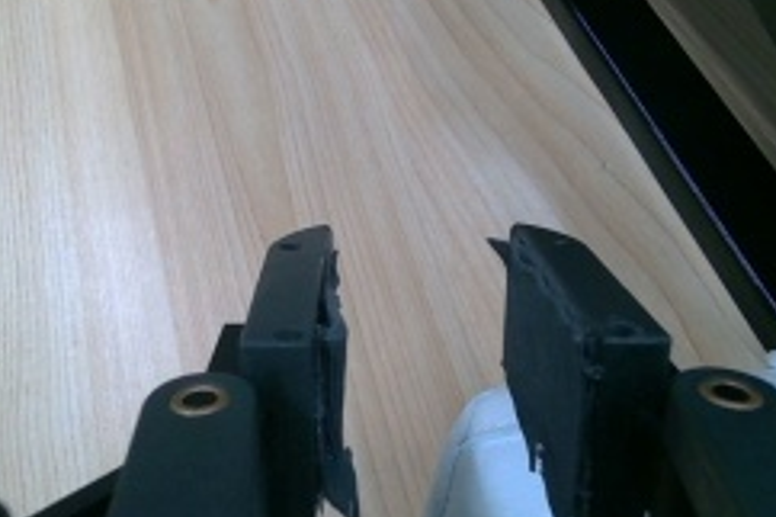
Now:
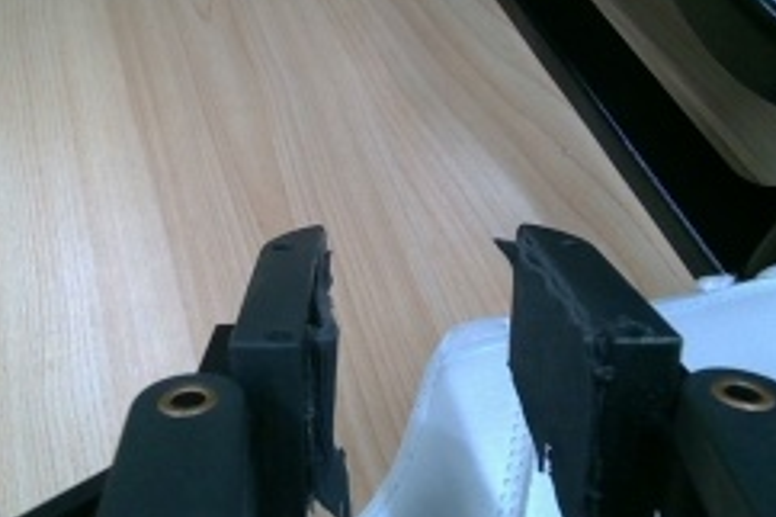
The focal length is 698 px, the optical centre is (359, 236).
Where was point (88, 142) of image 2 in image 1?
[79, 135]
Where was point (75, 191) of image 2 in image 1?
[62, 190]
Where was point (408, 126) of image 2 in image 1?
[430, 130]
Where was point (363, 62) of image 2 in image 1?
[383, 55]
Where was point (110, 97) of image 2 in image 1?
[105, 85]
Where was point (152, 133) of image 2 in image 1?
[148, 127]
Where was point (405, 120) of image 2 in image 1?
[427, 123]
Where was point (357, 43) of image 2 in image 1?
[377, 32]
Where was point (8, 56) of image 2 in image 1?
out of view
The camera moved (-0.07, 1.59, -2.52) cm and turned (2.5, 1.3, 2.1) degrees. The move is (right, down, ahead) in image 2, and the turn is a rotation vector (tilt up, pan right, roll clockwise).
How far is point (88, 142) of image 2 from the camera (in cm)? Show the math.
Match in image 1: (79, 135)
Lens distortion: small
Corrected for the turn = (79, 135) rotated by (-2.5, -1.3, -2.1) degrees = (59, 176)
Disparity in y = 176 - 142 = 34 px
Pixels from centre = 176 - 236 = -60 px
Depth = (focal length * move down - pixels from centre * move ahead) / disparity = (698 * 1.59 - (-60) * (-2.52)) / 34 = (1109.82 - 151.2) / 34 = 958.62 / 34 = 28.2 cm
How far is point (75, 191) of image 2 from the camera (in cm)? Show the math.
Match in image 1: (62, 190)
Lens distortion: small
Corrected for the turn = (62, 190) rotated by (-2.5, -1.3, -2.1) degrees = (43, 231)
Disparity in y = 231 - 191 = 40 px
Pixels from centre = 231 - 236 = -5 px
Depth = (focal length * move down - pixels from centre * move ahead) / disparity = (698 * 1.59 - (-5) * (-2.52)) / 40 = (1109.82 - 12.6) / 40 = 1097.22 / 40 = 27.4 cm
